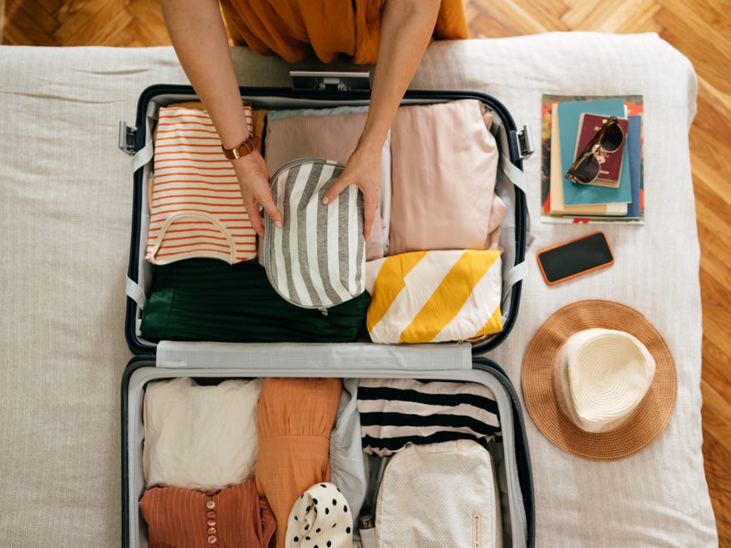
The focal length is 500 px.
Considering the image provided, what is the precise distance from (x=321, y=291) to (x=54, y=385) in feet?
2.35

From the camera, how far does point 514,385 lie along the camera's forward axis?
1.14 metres

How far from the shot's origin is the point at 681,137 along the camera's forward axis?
1.19 m

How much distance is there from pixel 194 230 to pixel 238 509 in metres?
0.60

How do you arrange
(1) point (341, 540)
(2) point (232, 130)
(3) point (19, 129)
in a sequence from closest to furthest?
1. (2) point (232, 130)
2. (1) point (341, 540)
3. (3) point (19, 129)

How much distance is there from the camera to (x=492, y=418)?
107 cm

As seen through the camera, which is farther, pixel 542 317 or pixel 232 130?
pixel 542 317

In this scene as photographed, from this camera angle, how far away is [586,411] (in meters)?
1.04

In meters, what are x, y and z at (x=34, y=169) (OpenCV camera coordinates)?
(-0.80, -0.25, 1.24)

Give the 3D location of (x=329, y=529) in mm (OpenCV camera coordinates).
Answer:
(-75, 527, 1034)

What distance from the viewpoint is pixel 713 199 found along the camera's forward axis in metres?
1.45

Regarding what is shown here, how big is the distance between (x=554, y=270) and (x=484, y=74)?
51cm

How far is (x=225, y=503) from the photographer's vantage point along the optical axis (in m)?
1.07

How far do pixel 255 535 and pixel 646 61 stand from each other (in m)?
1.41

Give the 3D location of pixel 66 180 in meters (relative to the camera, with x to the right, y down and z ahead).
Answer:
(-0.73, -0.23, 1.24)

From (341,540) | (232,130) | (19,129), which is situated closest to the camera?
(232,130)

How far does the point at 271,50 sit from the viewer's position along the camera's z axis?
121 centimetres

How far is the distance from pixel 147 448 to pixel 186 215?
53 centimetres

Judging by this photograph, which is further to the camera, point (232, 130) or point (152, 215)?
point (152, 215)

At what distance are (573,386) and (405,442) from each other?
38 cm

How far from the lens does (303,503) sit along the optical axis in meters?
1.04

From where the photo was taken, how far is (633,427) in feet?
3.59

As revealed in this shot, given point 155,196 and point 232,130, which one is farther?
point 155,196
